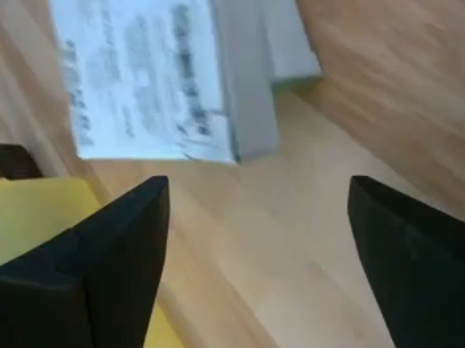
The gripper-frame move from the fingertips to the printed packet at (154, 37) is 3.1 centimeters left, 3.5 centimeters up and 3.1 centimeters forward.
